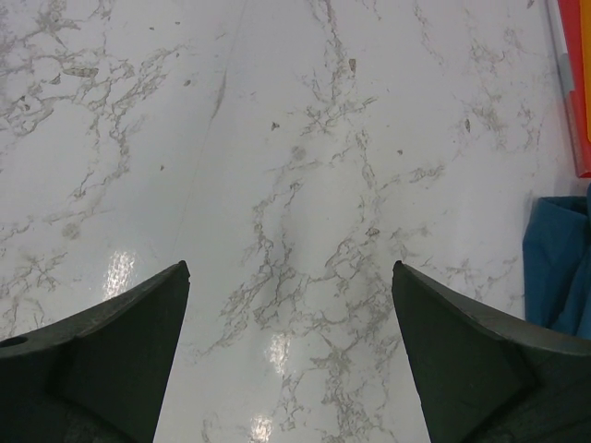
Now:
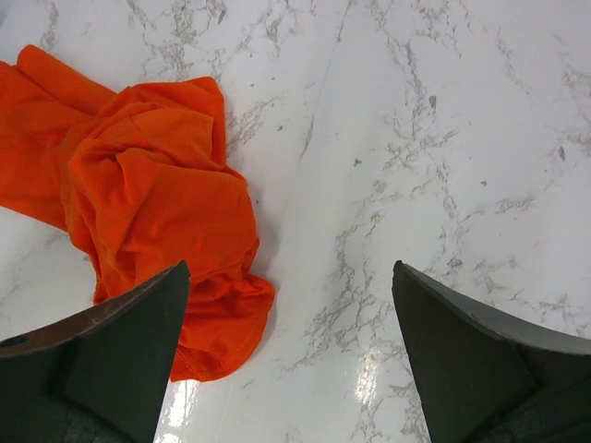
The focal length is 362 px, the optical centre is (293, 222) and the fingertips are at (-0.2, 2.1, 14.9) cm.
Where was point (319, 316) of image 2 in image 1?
[235, 293]
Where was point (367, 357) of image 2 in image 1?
[287, 332]
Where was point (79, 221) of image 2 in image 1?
out of view
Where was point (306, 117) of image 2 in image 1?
[217, 72]
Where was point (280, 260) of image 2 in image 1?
[190, 234]
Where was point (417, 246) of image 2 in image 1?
[337, 216]
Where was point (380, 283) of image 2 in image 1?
[300, 256]
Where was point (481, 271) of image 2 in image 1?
[396, 240]
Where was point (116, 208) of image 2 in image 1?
out of view
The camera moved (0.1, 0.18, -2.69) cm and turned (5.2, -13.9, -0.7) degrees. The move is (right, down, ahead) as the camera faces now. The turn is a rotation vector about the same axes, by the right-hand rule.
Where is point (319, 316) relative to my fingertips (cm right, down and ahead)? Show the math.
In image 1: (235, 293)
Lens distortion: small
With the camera's turn undone = (235, 293) rotated by (-5.2, 13.9, 0.7) degrees = (322, 327)
Disparity in y = 327 - 316 = 11 px
Pixels from centre = 327 - 222 = 105 px
Depth = (focal length * move down - pixels from centre * move ahead) / disparity = (362 * 0.18 - 105 * (-2.69)) / 11 = (65.16 - (-282.45)) / 11 = 347.61 / 11 = 31.6 cm
Right of the camera = (x - centre x) * depth / focal length = (319 - 293) * 31.6 / 362 = 2.3 cm
Down from the camera = (y - centre y) * depth / focal length = (316 - 222) * 31.6 / 362 = 8.2 cm
From the fingertips = (right, down, depth) - fingertips = (2.3, 8.2, 31.6) - (-0.2, 2.1, 14.9) = (2.5, 6.1, 16.7) cm
Would closing now pinch that exact spot? no
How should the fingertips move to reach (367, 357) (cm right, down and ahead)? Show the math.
In image 1: (287, 332)
Lens distortion: small
With the camera's turn undone = (287, 332) rotated by (-5.2, 13.9, 0.7) degrees = (376, 373)
Disparity in y = 373 - 357 = 16 px
Pixels from centre = 373 - 222 = 151 px
Depth = (focal length * move down - pixels from centre * move ahead) / disparity = (362 * 0.18 - 151 * (-2.69)) / 16 = (65.16 - (-406.19)) / 16 = 471.35 / 16 = 29.5 cm
Right of the camera = (x - centre x) * depth / focal length = (367 - 293) * 29.5 / 362 = 6.0 cm
Down from the camera = (y - centre y) * depth / focal length = (357 - 222) * 29.5 / 362 = 11.0 cm
From the fingertips = (right, down, depth) - fingertips = (6.0, 11.0, 29.5) - (-0.2, 2.1, 14.9) = (6.2, 8.9, 14.6) cm
Would closing now pinch that exact spot? no
